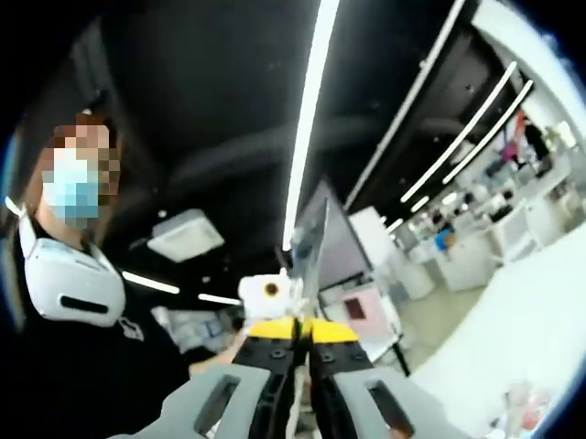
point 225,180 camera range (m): 2.29
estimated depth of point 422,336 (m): 1.82
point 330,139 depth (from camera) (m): 2.55
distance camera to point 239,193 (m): 2.62
